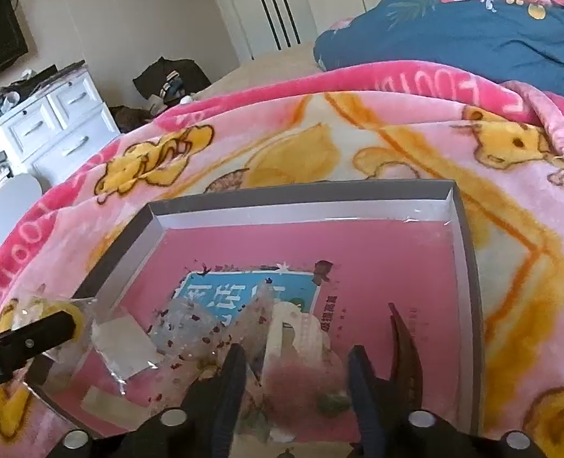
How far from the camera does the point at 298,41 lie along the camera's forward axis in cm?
292.7

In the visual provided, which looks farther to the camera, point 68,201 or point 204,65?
point 204,65

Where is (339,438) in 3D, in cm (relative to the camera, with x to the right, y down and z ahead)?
(2.9, 10.8, 14.6)

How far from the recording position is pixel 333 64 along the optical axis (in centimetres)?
64.9

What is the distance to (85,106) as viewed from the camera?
1306mm

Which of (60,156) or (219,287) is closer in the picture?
(219,287)

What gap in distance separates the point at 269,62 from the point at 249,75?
17.6 centimetres

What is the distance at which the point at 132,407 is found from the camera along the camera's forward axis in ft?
0.63

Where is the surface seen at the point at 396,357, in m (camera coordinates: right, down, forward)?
(0.057, 0.063, 0.150)

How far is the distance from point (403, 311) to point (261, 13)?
343.4 centimetres

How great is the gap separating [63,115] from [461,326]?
161.2 centimetres

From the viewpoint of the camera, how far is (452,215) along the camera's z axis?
23.3cm

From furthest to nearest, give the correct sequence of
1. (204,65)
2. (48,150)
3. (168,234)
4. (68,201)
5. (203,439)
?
(204,65) → (48,150) → (68,201) → (168,234) → (203,439)

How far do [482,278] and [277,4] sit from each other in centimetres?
335.8

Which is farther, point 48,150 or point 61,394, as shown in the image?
point 48,150

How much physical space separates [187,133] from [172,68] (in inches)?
71.88

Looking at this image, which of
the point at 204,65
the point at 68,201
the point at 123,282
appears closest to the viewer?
the point at 123,282

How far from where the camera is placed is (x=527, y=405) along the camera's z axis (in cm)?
12.4

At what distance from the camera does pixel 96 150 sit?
1.37 meters

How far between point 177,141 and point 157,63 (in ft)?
6.27

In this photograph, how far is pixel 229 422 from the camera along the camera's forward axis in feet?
0.25

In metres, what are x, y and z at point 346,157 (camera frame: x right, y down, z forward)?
(0.073, -0.083, 0.372)

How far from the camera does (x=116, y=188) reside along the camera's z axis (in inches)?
19.02
